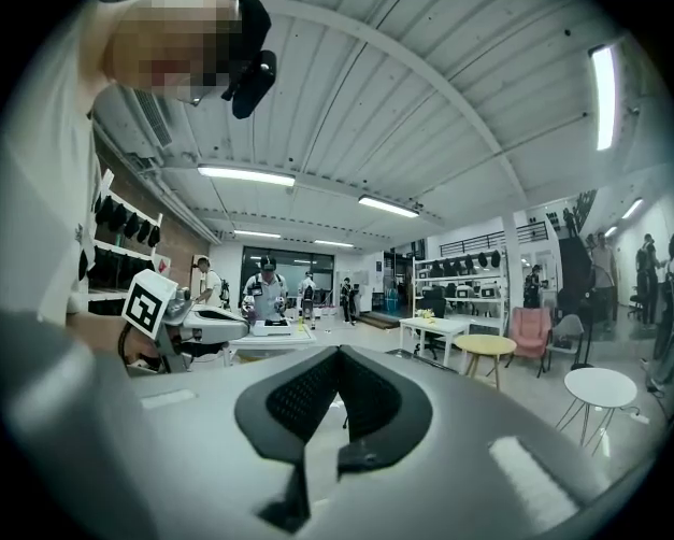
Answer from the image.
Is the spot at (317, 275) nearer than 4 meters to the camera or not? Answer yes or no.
no
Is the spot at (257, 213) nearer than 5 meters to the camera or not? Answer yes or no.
yes
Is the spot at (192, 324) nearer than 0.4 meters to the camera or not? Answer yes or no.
yes
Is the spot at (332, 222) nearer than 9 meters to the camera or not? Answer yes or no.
yes
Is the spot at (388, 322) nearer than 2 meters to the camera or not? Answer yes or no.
no
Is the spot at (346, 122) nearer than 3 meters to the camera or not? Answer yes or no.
yes
